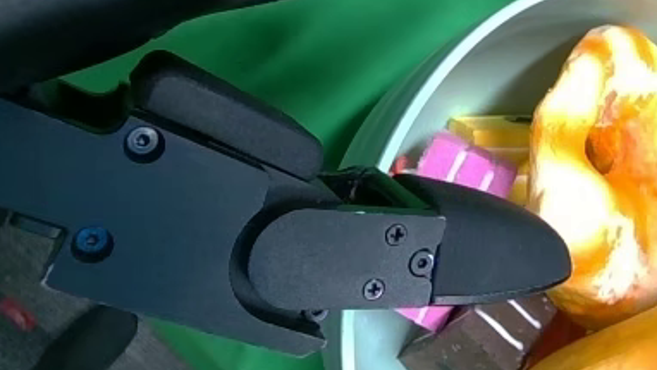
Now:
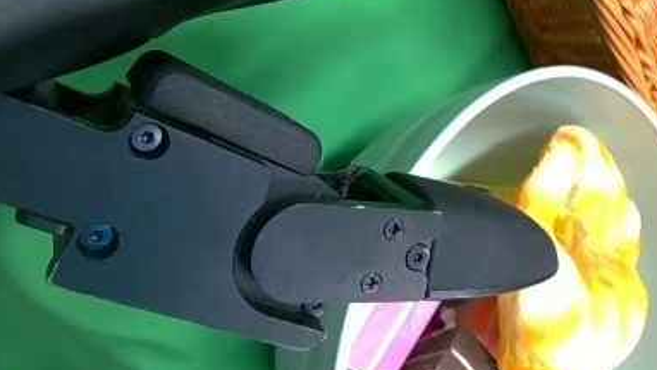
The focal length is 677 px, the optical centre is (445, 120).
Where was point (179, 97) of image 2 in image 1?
on the gripper
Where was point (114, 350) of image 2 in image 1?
hidden
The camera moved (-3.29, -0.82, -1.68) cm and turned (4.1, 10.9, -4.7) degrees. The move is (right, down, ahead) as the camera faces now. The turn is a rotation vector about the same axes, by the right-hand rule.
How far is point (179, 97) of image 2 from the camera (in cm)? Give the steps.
Same point in image 1: it moves with the camera, so can't triangulate
Depth ≈ 10.0 cm
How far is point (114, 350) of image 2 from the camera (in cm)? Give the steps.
Same point in image 1: hidden, so can't triangulate
Depth ≈ 23.2 cm
